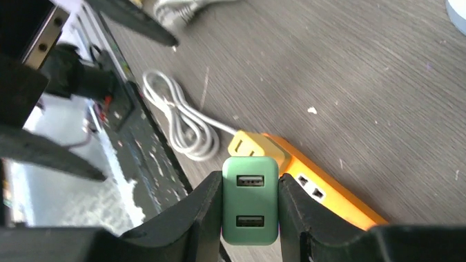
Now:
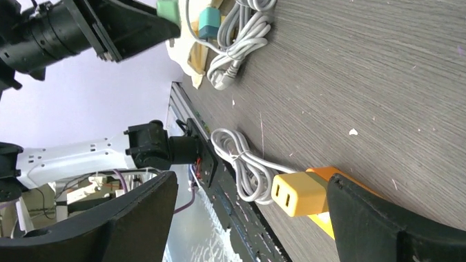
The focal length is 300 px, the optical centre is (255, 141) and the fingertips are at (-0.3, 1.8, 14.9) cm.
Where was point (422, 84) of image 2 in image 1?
[389, 85]
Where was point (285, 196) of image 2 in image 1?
[248, 152]
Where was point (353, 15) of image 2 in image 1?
[342, 5]
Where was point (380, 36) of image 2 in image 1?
[363, 33]
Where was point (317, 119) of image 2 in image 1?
[276, 90]
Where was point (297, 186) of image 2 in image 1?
[262, 146]
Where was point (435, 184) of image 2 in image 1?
[377, 169]
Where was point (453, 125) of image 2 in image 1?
[406, 125]
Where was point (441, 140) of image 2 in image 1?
[392, 134]
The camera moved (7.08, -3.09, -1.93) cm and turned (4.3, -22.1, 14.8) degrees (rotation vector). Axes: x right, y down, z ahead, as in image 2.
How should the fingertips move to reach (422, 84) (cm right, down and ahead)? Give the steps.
In image 1: (389, 85)
Lens distortion: small
Corrected for the turn = (389, 85) rotated by (-4.3, 22.1, -14.8) degrees = (537, 36)
Parallax in x = 537 - 422 = 115 px
Pixels from centre = 537 - 255 = 282 px
Depth = (focal length × move right - pixels from centre × move ahead) / parallax = (300 × 7.08 - 282 × (-1.93)) / 115 = (2124 - (-544.26)) / 115 = 2668.26 / 115 = 23.2 cm
Right of the camera ≈ 13.1 cm
Down from the camera ≈ -4.5 cm
From the fingertips = (right, down, depth) - fingertips = (13.1, -4.5, 23.2) - (-0.3, 1.8, 14.9) = (13.4, -6.3, 8.3) cm
If I closed now, would that point be between the fingertips? no
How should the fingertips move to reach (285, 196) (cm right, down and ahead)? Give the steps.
In image 1: (248, 152)
Lens distortion: small
Corrected for the turn = (248, 152) rotated by (-4.3, 22.1, -14.8) degrees = (374, 162)
Parallax in x = 374 - 285 = 89 px
Pixels from centre = 374 - 255 = 119 px
Depth = (focal length × move right - pixels from centre × move ahead) / parallax = (300 × 7.08 - 119 × (-1.93)) / 89 = (2124 - (-229.67)) / 89 = 2353.67 / 89 = 26.4 cm
Right of the camera = (x - centre x) × depth / focal length = (285 - 255) × 26.4 / 300 = 2.6 cm
Down from the camera = (y - centre y) × depth / focal length = (196 - 141) × 26.4 / 300 = 4.8 cm
From the fingertips = (right, down, depth) - fingertips = (2.6, 4.8, 26.4) - (-0.3, 1.8, 14.9) = (2.9, 3.0, 11.5) cm
If I closed now, would that point be between the fingertips? no
